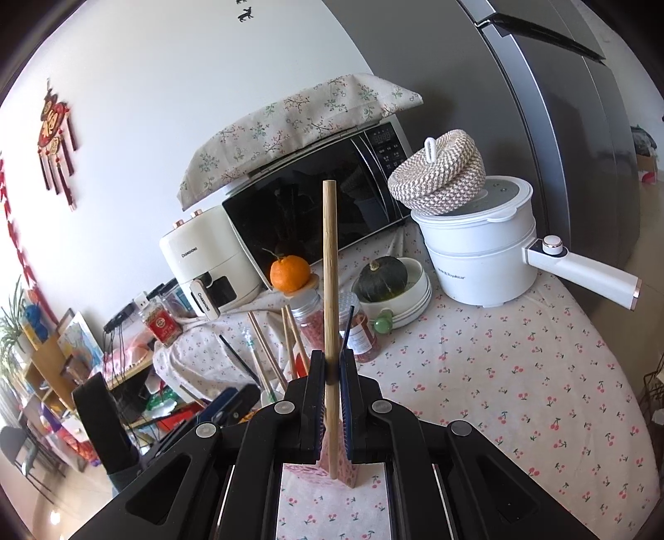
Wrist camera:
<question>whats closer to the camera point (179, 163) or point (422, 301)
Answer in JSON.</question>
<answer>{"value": "point (422, 301)"}</answer>
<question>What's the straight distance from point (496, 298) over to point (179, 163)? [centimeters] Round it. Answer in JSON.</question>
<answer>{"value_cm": 102}</answer>
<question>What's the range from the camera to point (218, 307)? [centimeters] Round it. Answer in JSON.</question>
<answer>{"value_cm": 67}</answer>
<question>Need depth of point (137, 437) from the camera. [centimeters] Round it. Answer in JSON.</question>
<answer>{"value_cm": 79}</answer>
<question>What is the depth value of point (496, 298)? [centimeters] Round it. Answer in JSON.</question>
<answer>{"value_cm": 38}</answer>
